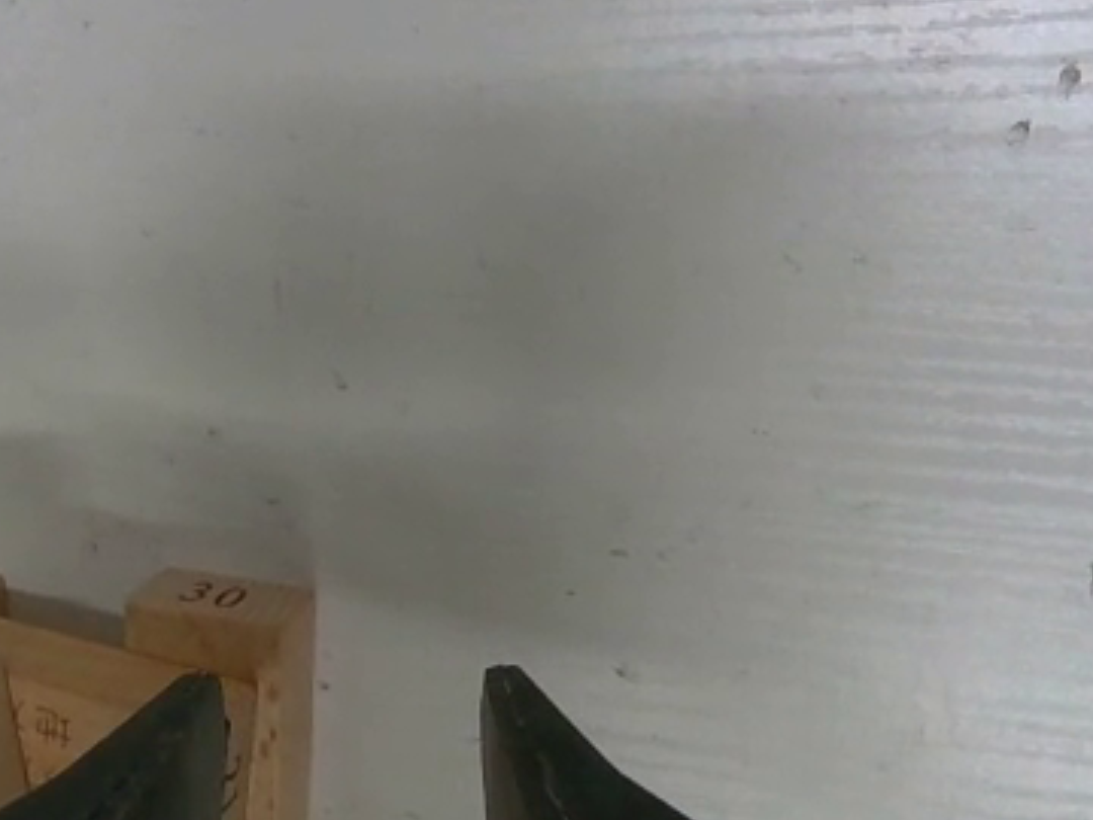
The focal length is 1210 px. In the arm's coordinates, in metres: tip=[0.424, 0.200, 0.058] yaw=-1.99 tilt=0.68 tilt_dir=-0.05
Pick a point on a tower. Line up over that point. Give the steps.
Tower: pixel (283, 775)
Spot straight below the gripper: (414, 627)
Offset right in the image ≈ -0.017 m
Offset up in the image ≈ -0.021 m
Image right, in the arm's axes = (cos(yaw), sin(yaw)) = (cos(-1.99), sin(-1.99)) = (-0.407, -0.913)
Image up, in the arm's axes = (-sin(yaw), cos(yaw)) = (0.913, -0.407)
Move = offset right × image right + offset up × image up = -0.017 × (-0.407, -0.913) + (-0.021) × (0.913, -0.407) = (-0.012, 0.024) m
Goal = tip + move = (0.424, 0.200) + (-0.012, 0.024) = (0.412, 0.224) m
Length of the move = √((-0.012)² + 0.024²) = 0.027 m
Already lined up (within 0.02 m)? 0.027 ≥ 0.02, so no
